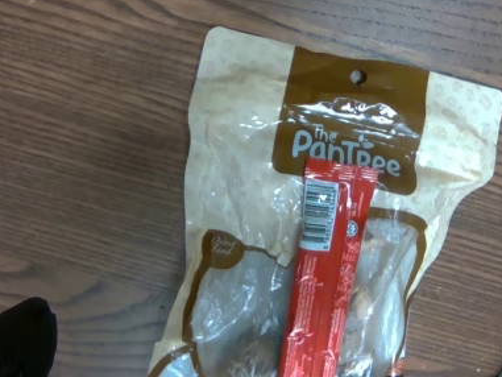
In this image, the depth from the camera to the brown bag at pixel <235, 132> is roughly 20.2cm.
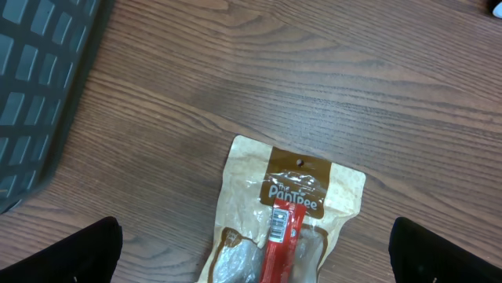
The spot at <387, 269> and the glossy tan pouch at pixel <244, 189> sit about 19.5cm from each other.
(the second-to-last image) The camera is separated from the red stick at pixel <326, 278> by 20.2cm.
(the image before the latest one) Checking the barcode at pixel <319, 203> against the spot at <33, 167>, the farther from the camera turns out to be the spot at <33, 167>.
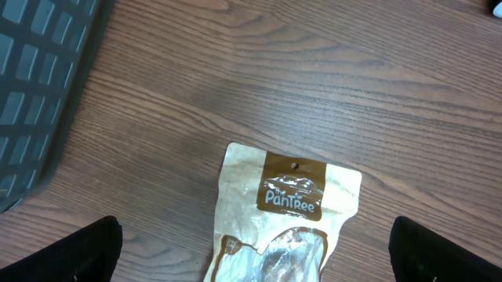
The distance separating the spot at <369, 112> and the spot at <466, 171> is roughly 13.1cm.
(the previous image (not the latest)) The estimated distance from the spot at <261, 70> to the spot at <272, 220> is 16.2cm.
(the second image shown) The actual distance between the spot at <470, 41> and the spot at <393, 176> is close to 17.5cm.
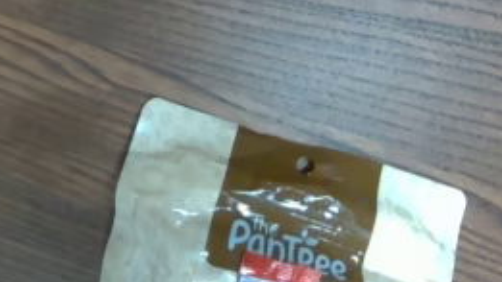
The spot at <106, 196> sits 28.5cm from the camera.
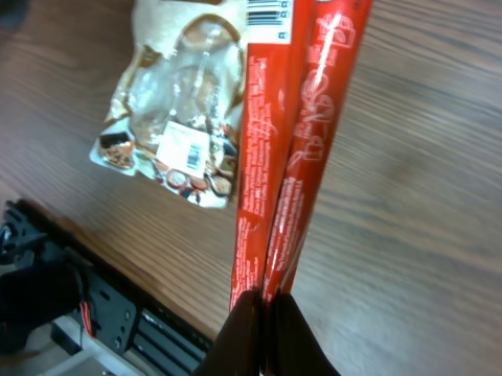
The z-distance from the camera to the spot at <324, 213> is 28.2cm.
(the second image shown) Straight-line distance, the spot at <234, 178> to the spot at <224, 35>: 15.9cm.
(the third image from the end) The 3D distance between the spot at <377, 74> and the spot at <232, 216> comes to 22.6cm.
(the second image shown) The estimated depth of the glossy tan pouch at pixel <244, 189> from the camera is 26.9cm.
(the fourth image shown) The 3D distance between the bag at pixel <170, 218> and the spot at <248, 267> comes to 3.9cm.
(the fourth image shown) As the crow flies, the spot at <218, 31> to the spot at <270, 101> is 4.0cm.
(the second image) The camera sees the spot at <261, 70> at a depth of 28.6cm.
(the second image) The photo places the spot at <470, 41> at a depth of 28.6cm.
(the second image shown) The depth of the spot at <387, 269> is 29.4cm.
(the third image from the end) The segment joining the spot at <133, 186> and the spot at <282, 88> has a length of 20.3cm.
